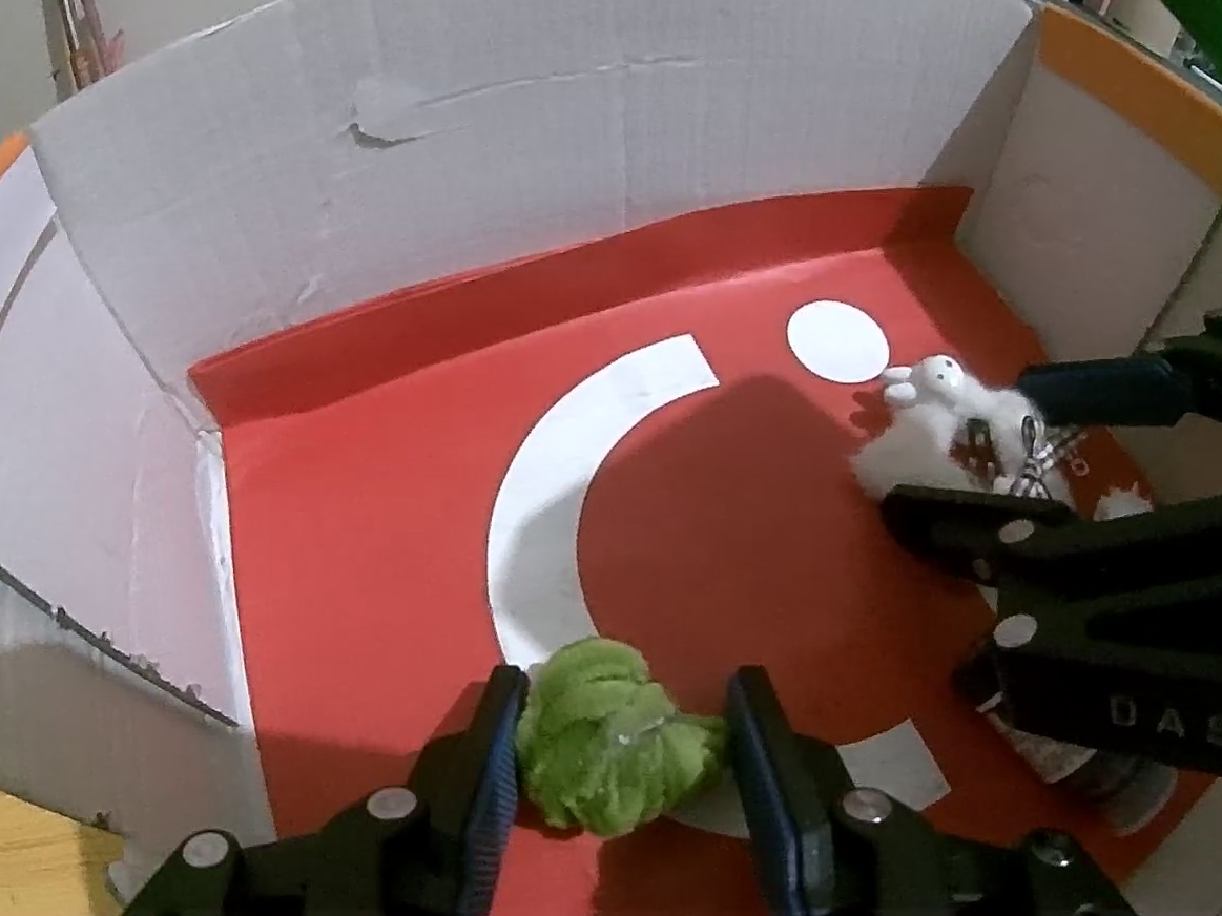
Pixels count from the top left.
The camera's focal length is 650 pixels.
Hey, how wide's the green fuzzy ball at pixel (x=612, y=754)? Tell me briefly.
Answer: Roughly 3.3 cm.
